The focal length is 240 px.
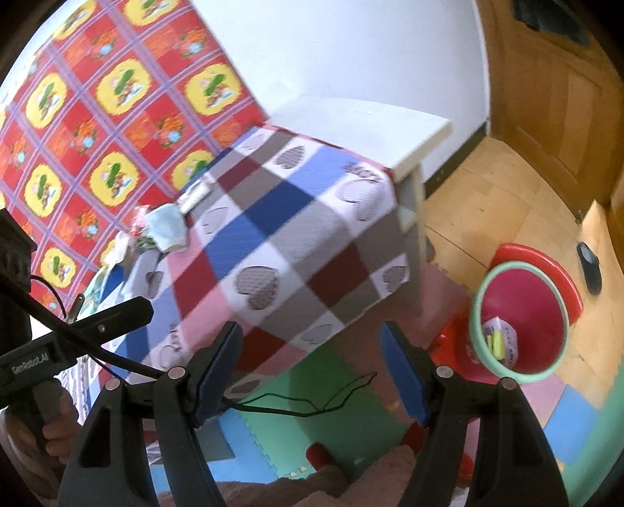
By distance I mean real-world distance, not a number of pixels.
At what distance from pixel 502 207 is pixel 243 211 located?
1.213 m

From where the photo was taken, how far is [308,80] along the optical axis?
0.485 meters

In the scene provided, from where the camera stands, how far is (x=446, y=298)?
83.7 cm

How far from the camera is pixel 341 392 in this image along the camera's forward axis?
0.814 meters

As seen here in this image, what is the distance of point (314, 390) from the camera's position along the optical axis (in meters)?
0.855

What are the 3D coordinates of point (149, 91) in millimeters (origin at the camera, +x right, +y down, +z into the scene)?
(-333, -347, 309)

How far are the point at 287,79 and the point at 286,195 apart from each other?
0.398 metres

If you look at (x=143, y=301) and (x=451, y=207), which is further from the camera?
(x=451, y=207)

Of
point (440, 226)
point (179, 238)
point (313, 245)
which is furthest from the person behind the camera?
point (440, 226)

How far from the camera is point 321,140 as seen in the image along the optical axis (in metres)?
0.330

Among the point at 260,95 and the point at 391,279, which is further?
the point at 260,95

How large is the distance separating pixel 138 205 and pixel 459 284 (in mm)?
1098

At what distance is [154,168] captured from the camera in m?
0.419

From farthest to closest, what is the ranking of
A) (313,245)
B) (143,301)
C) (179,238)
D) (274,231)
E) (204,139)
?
(204,139) > (179,238) > (274,231) > (313,245) > (143,301)

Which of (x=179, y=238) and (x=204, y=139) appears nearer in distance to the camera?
(x=179, y=238)

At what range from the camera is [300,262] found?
0.241 meters

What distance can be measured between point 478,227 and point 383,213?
94.9 cm

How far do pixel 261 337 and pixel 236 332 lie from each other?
0.573 feet

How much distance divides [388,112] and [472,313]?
1.232ft

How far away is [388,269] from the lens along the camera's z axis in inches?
12.86

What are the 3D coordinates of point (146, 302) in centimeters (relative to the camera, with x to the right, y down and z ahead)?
(-10.7, 2.6, 12.6)

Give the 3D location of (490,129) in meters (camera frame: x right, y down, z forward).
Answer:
(1.196, -0.891, 1.098)

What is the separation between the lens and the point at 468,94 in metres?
0.838
